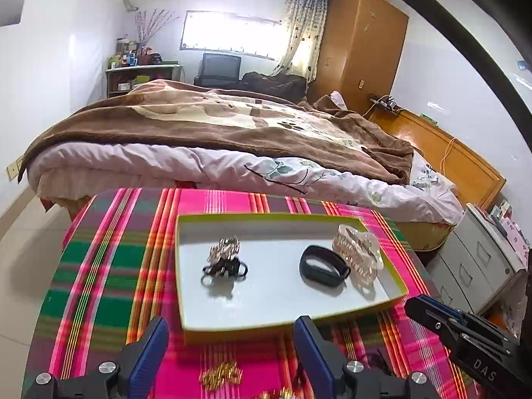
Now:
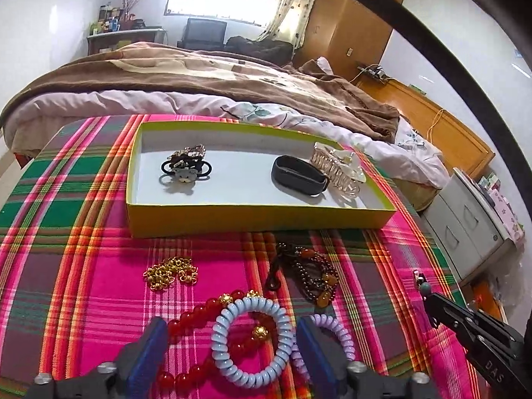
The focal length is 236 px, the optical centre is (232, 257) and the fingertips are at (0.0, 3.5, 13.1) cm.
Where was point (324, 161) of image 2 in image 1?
[346, 247]
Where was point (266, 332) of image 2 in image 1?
out of view
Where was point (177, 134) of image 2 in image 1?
[213, 226]
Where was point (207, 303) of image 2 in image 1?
out of view
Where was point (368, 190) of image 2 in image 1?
[385, 271]
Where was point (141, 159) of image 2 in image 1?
[180, 253]
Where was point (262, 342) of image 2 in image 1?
out of view
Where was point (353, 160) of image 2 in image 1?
[372, 241]
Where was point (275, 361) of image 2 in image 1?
out of view
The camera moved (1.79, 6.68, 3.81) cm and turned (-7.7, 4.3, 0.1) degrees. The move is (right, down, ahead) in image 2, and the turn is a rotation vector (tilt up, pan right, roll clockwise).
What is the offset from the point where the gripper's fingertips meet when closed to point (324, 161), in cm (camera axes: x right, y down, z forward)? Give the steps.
Same point in image 1: (346, 247)
Lens distortion: too large to triangulate
Depth ≈ 26.7 cm
Right of the camera ≈ 11.6 cm
Down from the camera ≈ -12.2 cm
Offset = (right, down, depth) − fingertips = (11.6, -12.2, 26.7) − (0.0, 3.5, 13.1) = (11.6, -15.7, 13.6) cm
If I closed now, would that point be between the fingertips? no
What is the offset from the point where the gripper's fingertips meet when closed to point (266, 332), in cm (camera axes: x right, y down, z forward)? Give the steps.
Same point in image 1: out of view, so can't triangulate
Depth ≈ 14.2 cm
Right of the camera ≈ 2.1 cm
Down from the camera ≈ 4.7 cm
Offset = (right, down, depth) − fingertips = (2.1, 4.7, 14.2) − (0.0, 3.5, 13.1) = (2.1, 1.2, 1.1) cm
If I closed now, would that point be between the fingertips? maybe
